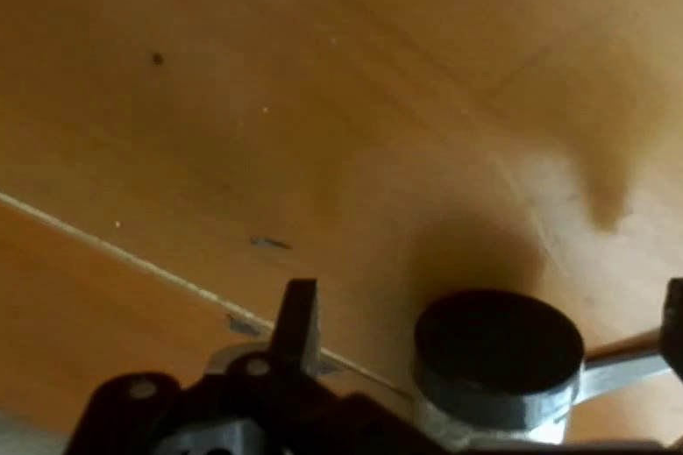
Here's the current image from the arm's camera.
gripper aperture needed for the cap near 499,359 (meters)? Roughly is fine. 0.04 m.
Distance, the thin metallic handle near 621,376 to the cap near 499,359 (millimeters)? 57 mm.
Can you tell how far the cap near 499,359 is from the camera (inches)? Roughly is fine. 7 in.
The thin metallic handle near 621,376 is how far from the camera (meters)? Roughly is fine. 0.20 m.
